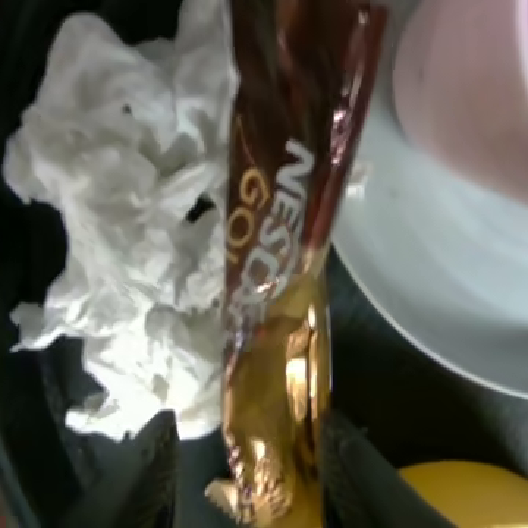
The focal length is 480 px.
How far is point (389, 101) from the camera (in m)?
0.139
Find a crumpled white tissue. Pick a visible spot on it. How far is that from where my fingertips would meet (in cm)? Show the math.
Where the fingertips would meet: at (249, 434), depth ≈ 9.5 cm
Crumpled white tissue: at (121, 220), depth ≈ 11.2 cm
Ahead = object depth − fingertip depth = 11.2 − 9.5 = 1.7 cm
Right of the fingertips ≈ -3.1 cm
Down from the fingertips ≈ -4.4 cm
Straight-line distance = √(ahead² + right² + down²) = √(1.7² + (-3.1)² + (-4.4)²) = 5.6 cm
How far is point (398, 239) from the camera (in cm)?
14.5
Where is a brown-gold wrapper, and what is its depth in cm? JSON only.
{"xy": [282, 251], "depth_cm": 9.5}
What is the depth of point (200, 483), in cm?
16.7
